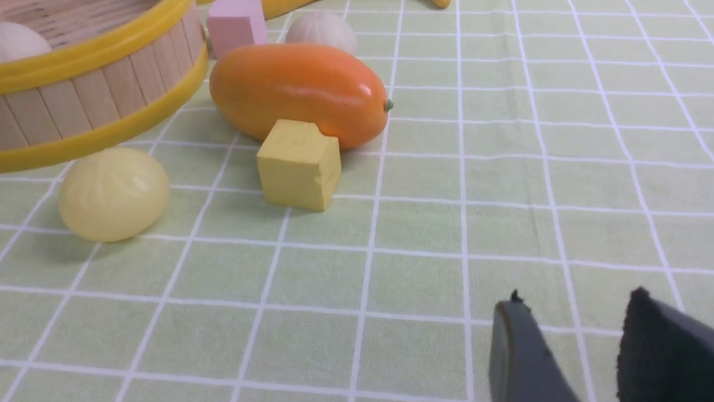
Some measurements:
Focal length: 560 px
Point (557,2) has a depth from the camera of 49cm.
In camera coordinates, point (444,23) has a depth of 47cm.
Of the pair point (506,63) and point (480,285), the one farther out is point (506,63).
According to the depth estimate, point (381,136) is 36cm from the camera.
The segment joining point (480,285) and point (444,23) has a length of 27cm.
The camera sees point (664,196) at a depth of 31cm.
